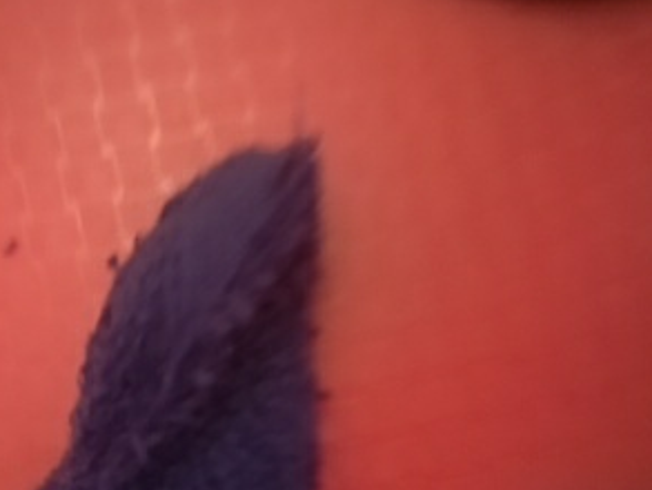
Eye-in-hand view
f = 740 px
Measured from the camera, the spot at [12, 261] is 12.5 cm away.
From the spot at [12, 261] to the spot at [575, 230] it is 9.8 cm.
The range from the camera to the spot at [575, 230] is 13.3 cm.
